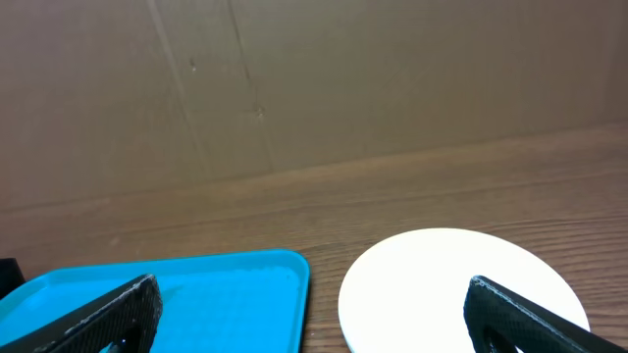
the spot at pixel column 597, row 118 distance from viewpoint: 21.0 inches.
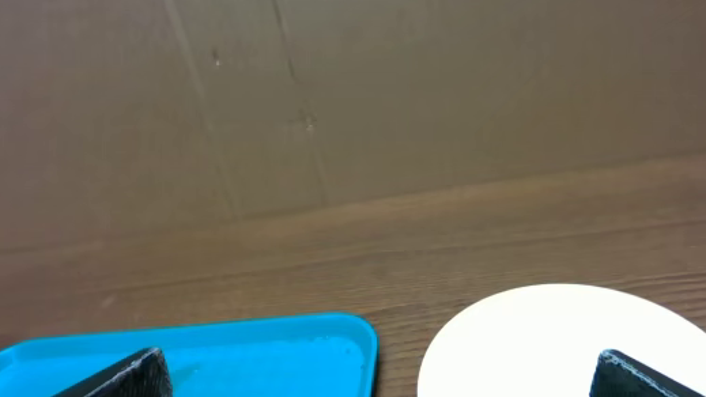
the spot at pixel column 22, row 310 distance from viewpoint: 22.7 inches.
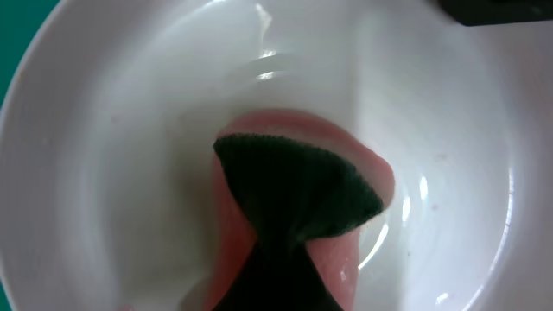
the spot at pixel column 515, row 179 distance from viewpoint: 4.1 inches.
